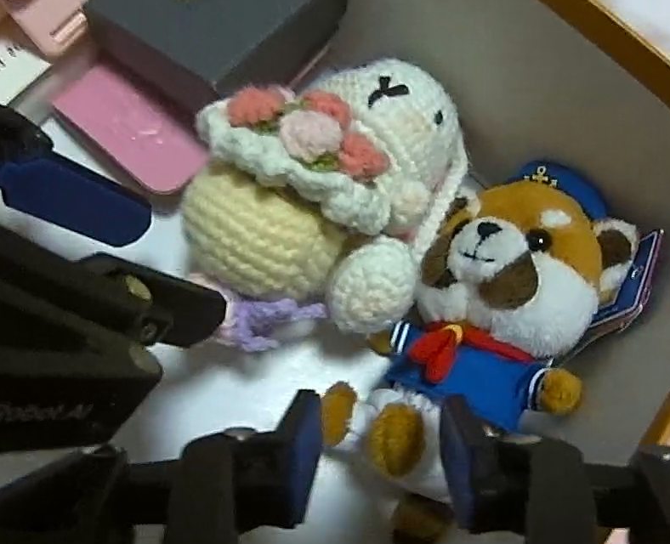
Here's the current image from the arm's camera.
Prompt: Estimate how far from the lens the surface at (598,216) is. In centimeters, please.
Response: 21.3cm

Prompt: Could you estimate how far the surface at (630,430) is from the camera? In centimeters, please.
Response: 14.1cm

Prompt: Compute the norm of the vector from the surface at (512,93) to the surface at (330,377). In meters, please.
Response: 0.122m

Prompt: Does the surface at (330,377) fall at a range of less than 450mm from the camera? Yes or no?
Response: Yes

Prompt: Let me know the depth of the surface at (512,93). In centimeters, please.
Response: 20.9cm

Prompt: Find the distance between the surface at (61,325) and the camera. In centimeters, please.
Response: 9.8cm

